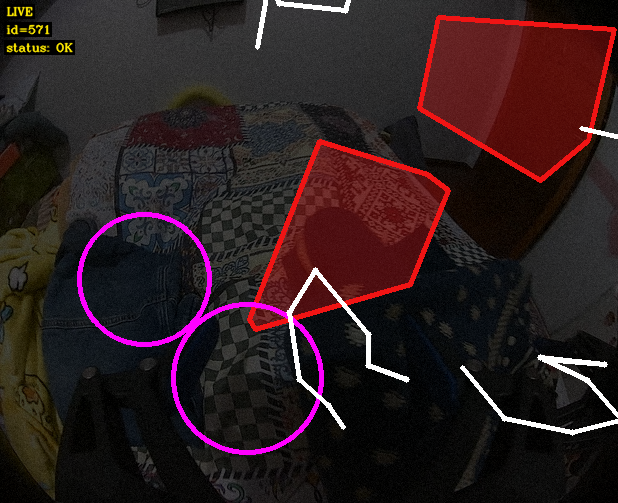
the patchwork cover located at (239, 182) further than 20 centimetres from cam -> yes
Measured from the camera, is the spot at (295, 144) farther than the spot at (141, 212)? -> yes
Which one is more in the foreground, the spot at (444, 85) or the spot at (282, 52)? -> spot at (282, 52)
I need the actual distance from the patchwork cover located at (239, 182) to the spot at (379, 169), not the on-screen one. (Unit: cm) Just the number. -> 28.0
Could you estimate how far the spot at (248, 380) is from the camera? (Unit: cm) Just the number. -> 15.6
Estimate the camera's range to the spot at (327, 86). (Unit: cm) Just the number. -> 104.7
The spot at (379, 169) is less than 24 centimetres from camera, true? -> no
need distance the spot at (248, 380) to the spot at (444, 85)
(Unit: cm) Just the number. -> 178.8
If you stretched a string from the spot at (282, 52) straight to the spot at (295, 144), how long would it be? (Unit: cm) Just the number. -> 89.7
